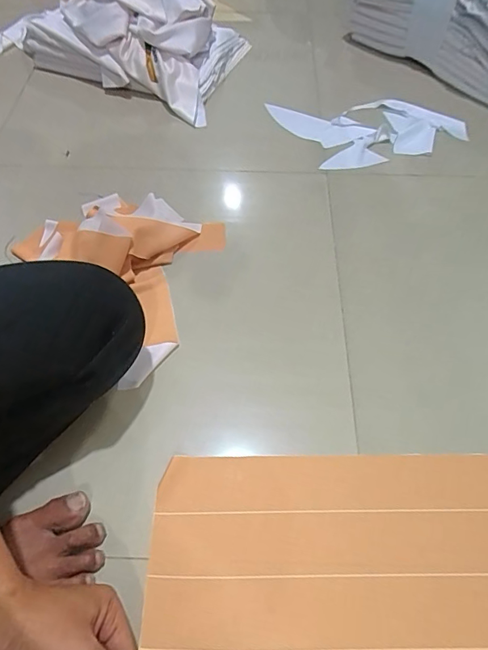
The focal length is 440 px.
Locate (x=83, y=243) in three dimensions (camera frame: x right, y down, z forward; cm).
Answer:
(-22.5, -11.4, 61.9)

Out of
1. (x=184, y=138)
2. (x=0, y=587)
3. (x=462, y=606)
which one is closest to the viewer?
(x=0, y=587)

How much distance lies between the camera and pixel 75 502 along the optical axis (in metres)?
0.459

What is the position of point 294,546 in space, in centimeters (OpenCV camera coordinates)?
(5.2, 22.8, 45.3)

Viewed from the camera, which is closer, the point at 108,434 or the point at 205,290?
the point at 108,434

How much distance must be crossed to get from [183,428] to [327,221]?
405 mm

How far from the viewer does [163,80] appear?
83.5 centimetres

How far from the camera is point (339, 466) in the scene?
0.489 m

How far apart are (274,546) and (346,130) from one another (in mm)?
716

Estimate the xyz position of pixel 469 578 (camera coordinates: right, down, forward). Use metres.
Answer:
(0.222, 0.249, 0.434)

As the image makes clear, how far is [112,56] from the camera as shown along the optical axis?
0.821m

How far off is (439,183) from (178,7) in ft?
1.926

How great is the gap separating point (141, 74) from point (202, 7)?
0.169m

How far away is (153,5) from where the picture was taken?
0.796 metres

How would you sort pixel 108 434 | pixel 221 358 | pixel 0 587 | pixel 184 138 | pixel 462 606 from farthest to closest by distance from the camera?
pixel 184 138 > pixel 221 358 > pixel 108 434 > pixel 462 606 > pixel 0 587

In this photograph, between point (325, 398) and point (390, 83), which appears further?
point (390, 83)

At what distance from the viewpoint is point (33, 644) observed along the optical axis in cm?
31.7

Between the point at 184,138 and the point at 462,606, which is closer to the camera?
the point at 462,606

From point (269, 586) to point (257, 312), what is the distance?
0.350 m

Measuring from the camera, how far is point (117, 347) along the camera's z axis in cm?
44.0

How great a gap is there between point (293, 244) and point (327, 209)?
3.84 inches

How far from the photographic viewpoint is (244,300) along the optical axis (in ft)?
2.147

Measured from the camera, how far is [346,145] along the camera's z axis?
803 millimetres
